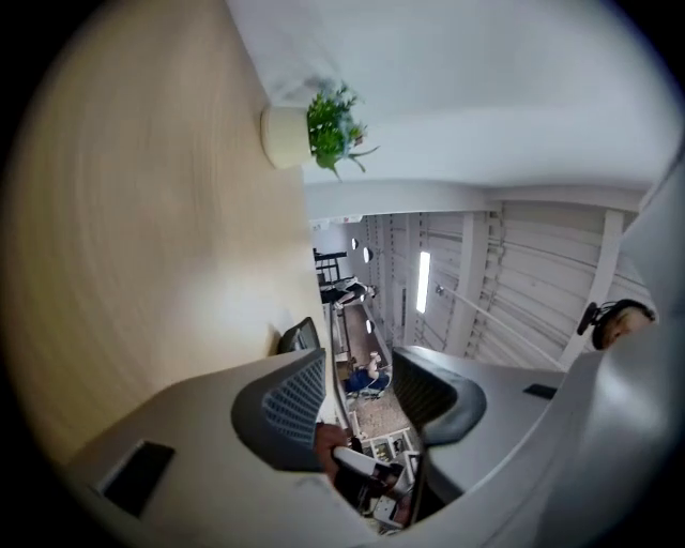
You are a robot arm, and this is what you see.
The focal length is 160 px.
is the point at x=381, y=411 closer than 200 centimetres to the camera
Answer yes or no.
no
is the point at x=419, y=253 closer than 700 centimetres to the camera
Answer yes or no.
yes
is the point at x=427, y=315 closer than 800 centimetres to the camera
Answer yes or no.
yes
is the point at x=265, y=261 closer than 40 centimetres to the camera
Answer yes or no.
yes
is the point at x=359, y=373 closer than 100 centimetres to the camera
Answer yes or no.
no
